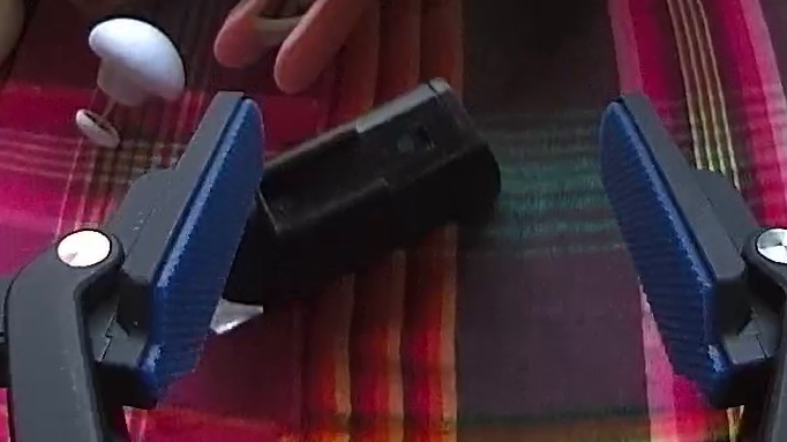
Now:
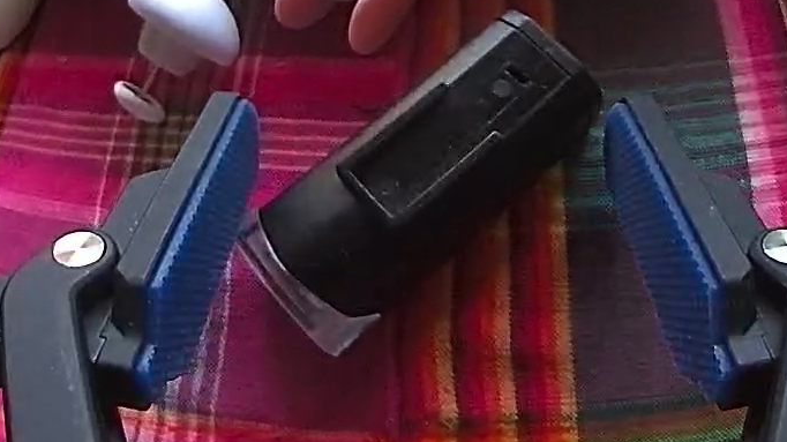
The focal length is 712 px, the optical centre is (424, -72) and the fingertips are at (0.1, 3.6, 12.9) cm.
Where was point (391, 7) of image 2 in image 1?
[315, 52]
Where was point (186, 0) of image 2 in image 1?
[138, 41]
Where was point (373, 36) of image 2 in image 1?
[297, 77]
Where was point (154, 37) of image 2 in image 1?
[110, 74]
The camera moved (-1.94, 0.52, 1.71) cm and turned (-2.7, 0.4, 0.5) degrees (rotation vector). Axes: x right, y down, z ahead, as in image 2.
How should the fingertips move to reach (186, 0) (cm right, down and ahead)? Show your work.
Match in image 1: (138, 41)
Lens distortion: too large to triangulate
Depth ≈ 13.7 cm
Right of the camera ≈ -4.8 cm
Down from the camera ≈ 1.4 cm
From the fingertips = (right, down, depth) − fingertips = (-4.8, 1.4, 13.7) − (0.1, 3.6, 12.9) = (-4.9, -2.2, 0.8) cm
Between the fingers? no
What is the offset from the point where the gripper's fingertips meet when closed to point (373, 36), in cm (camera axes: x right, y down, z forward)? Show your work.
Match in image 1: (297, 77)
Lens distortion: small
Corrected for the turn = (297, 77) rotated by (2.7, -0.4, -0.5) degrees = (294, 44)
Disparity in x = 294 − 373 = -79 px
Pixels from centre = 294 − 424 = -130 px
Depth = (focal length × move right − pixels from centre × move ahead) ÷ disparity = (712 × (-1.94) − (-130) × 1.71) ÷ (-79) = (-1381.28 − (-222.3)) ÷ (-79) = -1158.98 ÷ (-79) = 14.7 cm
Right of the camera = (x − centre x) × depth ÷ focal length = (373 − 424) × 14.7 ÷ 712 = -1.1 cm
Down from the camera = (y − centre y) × depth ÷ focal length = (36 − (-72)) × 14.7 ÷ 712 = 2.2 cm
From the fingertips = (right, down, depth) − fingertips = (-1.1, 2.2, 14.7) − (0.1, 3.6, 12.9) = (-1.2, -1.4, 1.8) cm
Between the fingers? no
